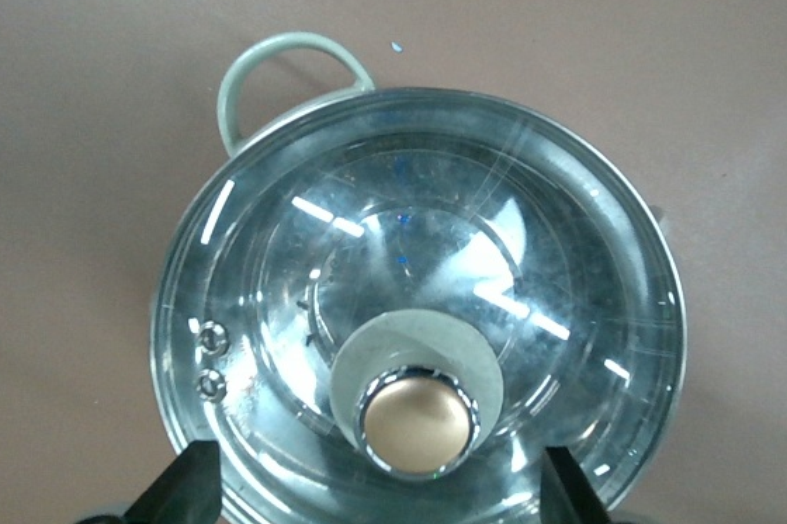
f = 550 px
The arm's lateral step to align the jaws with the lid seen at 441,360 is 2.0 centimetres right.
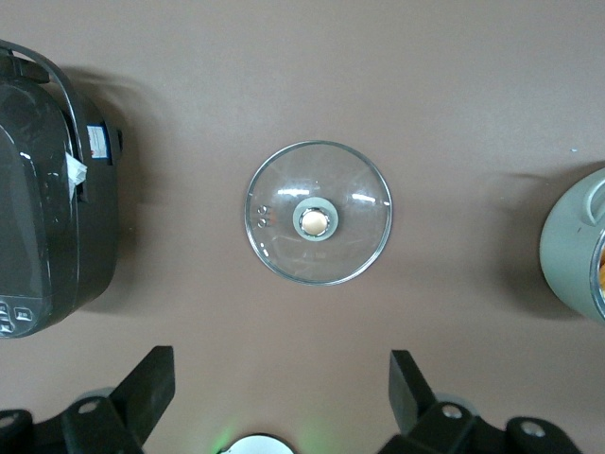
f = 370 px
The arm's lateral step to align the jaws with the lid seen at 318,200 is 2.9 centimetres right.
